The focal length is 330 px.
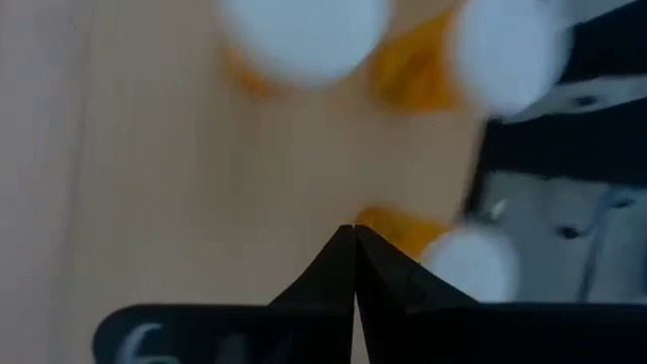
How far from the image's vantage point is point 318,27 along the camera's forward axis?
0.086m

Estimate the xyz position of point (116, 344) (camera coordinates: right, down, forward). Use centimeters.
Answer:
(-2.2, 1.7, 3.4)

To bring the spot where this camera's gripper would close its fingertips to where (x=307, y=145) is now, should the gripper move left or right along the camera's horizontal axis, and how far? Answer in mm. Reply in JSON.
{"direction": "left", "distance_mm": 19}

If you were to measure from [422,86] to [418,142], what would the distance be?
1.84 inches

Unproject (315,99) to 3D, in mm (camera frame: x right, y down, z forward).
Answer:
(-5, -43, 165)

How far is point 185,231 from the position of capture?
0.149m

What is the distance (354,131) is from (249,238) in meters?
0.077

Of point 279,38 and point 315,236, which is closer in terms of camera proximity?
point 279,38

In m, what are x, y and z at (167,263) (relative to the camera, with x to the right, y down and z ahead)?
(-0.072, 0.036, 0.148)

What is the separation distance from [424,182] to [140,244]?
15.3cm

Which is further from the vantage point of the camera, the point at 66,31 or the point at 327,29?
the point at 66,31

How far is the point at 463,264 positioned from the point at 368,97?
9.7 cm

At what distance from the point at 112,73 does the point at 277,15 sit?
8.6cm

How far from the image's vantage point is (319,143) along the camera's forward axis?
6.66 inches

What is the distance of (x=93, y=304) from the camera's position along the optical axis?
14.0 centimetres

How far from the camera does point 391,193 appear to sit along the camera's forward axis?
189 millimetres

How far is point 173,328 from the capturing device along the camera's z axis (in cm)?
3.4

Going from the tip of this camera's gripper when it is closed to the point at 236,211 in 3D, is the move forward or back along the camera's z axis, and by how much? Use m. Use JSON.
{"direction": "forward", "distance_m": 0.047}

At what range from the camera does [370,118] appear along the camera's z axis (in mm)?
178

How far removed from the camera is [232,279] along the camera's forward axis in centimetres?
16.1

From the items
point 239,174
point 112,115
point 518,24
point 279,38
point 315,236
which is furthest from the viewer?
point 315,236

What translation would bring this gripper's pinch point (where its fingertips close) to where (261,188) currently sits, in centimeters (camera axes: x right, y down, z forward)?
(-4.2, -1.7, 5.1)

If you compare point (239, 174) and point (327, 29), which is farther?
point (239, 174)

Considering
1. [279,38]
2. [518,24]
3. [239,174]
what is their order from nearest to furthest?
[279,38] → [518,24] → [239,174]

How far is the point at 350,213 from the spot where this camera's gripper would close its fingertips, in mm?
73

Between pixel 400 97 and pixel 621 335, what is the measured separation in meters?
0.148

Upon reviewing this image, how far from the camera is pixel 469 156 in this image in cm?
20.8
